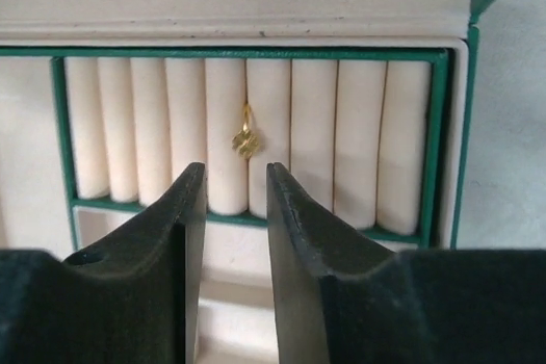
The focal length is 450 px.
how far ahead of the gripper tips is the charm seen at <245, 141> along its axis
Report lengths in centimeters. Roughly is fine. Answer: 2 cm
